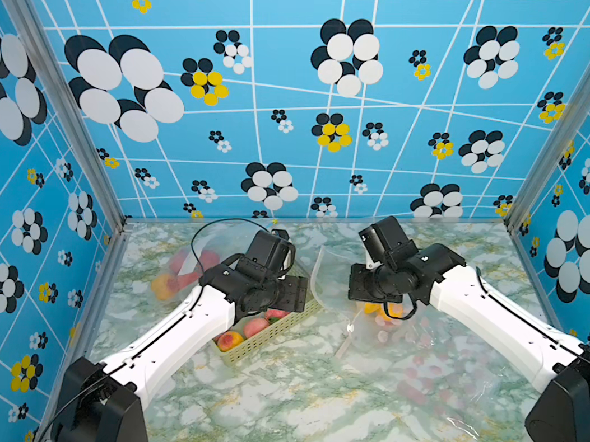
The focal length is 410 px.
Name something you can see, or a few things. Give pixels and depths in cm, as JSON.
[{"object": "pink peach front", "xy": [253, 326], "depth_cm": 94.1}]
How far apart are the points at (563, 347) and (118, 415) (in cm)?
49.3
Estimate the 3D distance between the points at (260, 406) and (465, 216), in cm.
83.0
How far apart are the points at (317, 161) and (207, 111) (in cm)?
31.7
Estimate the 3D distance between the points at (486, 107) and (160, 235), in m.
0.918
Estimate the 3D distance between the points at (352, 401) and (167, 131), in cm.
79.0
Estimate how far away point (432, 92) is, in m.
0.965
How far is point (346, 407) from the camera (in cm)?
88.3
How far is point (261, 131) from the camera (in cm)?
104.6
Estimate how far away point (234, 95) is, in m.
0.972
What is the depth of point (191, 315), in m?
0.534
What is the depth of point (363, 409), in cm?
88.0
